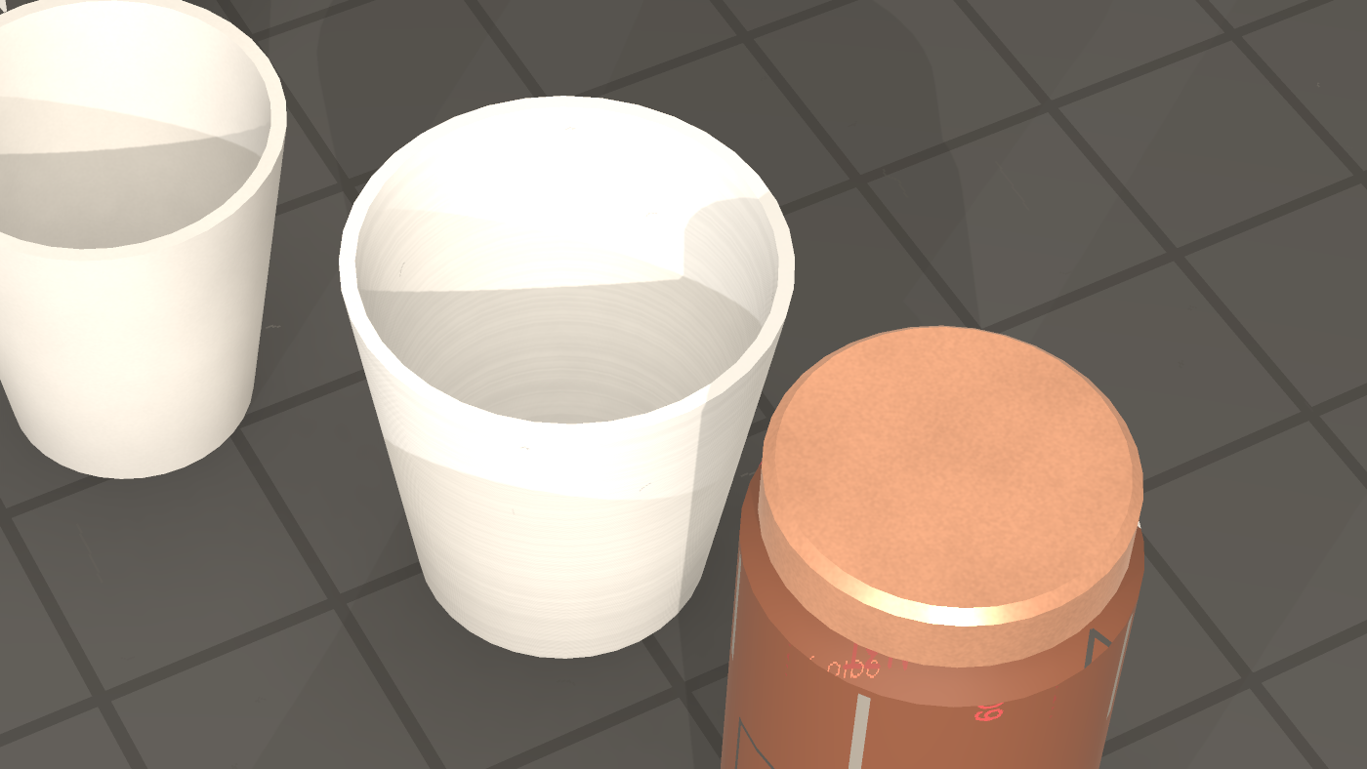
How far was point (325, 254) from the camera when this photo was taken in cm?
76.5

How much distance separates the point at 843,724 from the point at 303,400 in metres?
0.21

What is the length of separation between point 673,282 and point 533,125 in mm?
44

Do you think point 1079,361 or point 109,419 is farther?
point 1079,361

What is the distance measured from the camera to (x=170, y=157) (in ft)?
2.38

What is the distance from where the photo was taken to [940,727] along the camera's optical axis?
559 millimetres

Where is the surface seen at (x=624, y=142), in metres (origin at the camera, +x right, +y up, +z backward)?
(-0.011, 0.047, -0.681)

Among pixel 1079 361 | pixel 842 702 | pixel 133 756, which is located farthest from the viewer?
pixel 1079 361

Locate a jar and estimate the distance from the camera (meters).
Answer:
(934,562), 0.547 meters

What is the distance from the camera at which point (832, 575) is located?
0.55m

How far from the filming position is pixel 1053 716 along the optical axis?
22.26 inches

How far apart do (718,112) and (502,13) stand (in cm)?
5.8

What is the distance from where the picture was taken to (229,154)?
28.10 inches

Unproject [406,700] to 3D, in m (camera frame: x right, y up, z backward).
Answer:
(-0.054, -0.062, -0.692)

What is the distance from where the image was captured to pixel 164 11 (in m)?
0.70

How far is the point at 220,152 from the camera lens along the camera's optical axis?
0.72 meters

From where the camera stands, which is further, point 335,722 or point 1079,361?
point 1079,361
